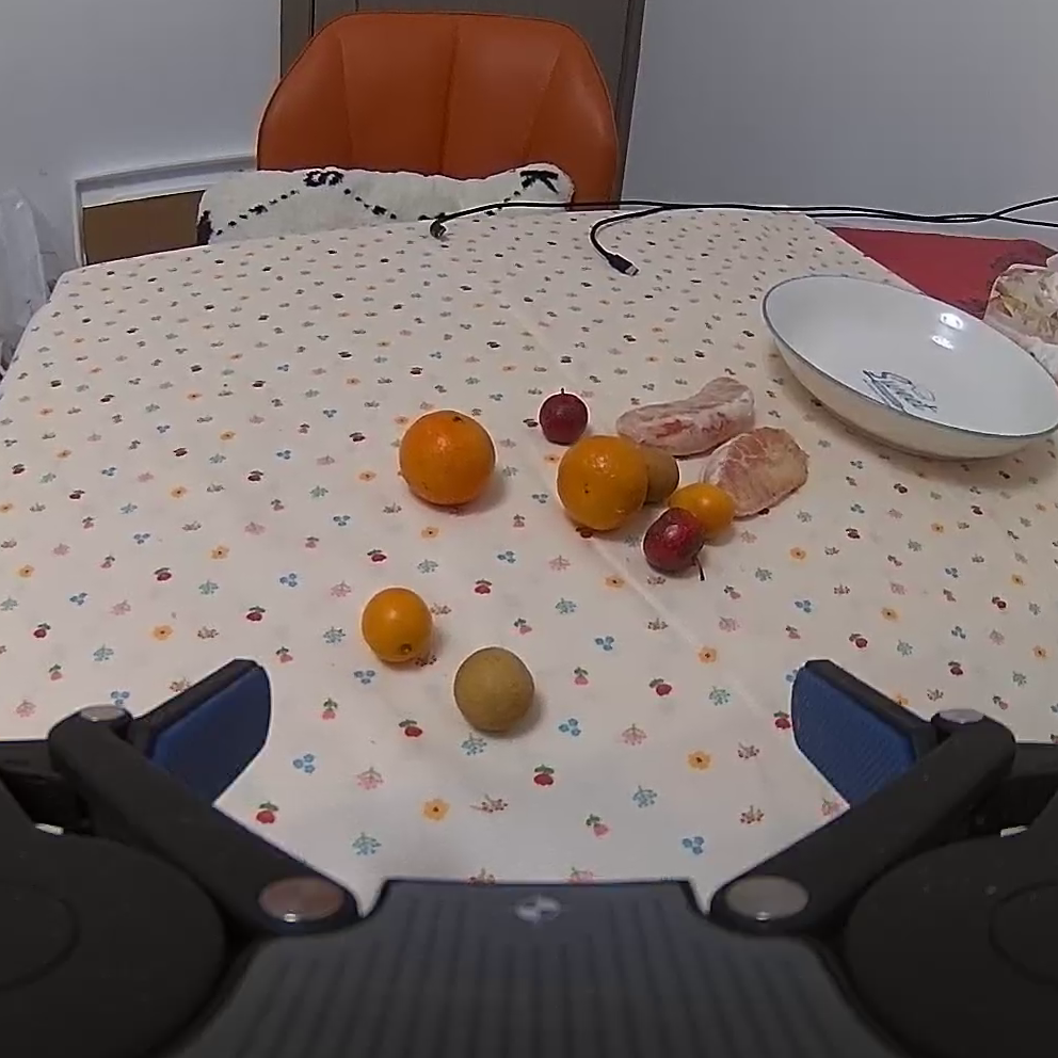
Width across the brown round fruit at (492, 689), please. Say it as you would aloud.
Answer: three centimetres
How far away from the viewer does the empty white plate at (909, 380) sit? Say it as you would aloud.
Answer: forty-eight centimetres
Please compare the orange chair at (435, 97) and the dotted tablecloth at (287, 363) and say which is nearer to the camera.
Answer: the dotted tablecloth
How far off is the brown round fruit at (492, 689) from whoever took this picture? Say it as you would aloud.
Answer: twenty-five centimetres
